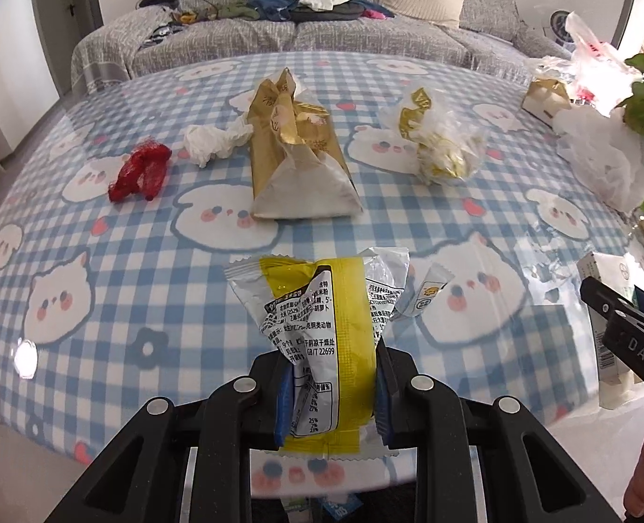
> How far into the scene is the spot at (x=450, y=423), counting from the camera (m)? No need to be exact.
0.06
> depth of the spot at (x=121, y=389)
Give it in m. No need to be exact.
0.14
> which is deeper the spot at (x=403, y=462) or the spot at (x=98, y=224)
spot at (x=98, y=224)
